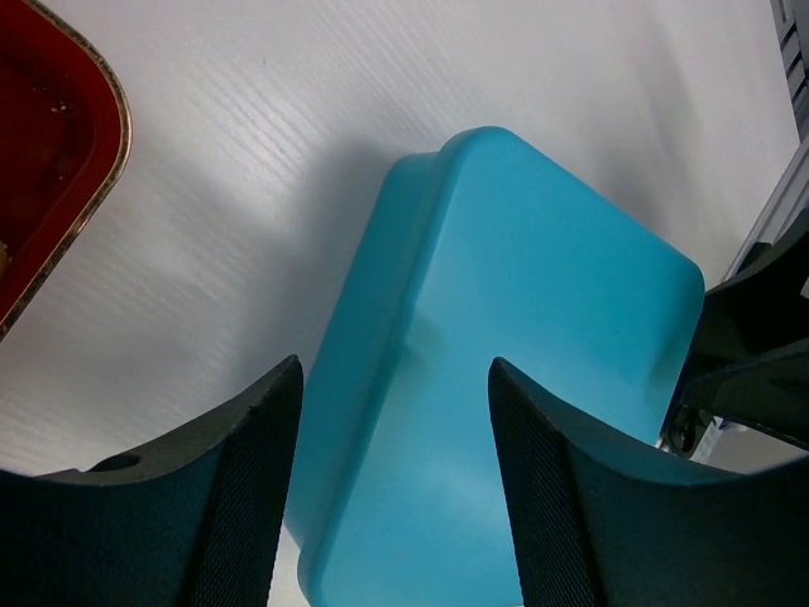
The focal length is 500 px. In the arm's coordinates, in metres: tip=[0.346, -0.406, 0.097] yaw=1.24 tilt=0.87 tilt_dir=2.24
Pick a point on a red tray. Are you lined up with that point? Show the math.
Red tray: pixel (63, 104)
Spot straight below the gripper: (298, 321)
Offset right in the image ≈ -0.076 m
Offset up in the image ≈ 0.080 m
Image right, in the arm's axes = (cos(yaw), sin(yaw)) = (cos(1.24), sin(1.24)) = (0.325, 0.946)
Image up, in the arm's axes = (-sin(yaw), cos(yaw)) = (-0.946, 0.325)
Move = offset right · image right + offset up · image up = -0.076 · (0.325, 0.946) + 0.080 · (-0.946, 0.325) = (-0.100, -0.046) m
Goal = tip + move = (0.346, -0.406) + (-0.100, -0.046) = (0.246, -0.452) m
Distance to move = √((-0.100)² + (-0.046)²) = 0.110 m
Lined up (within 0.02 m)? 0.110 ≥ 0.02, so no
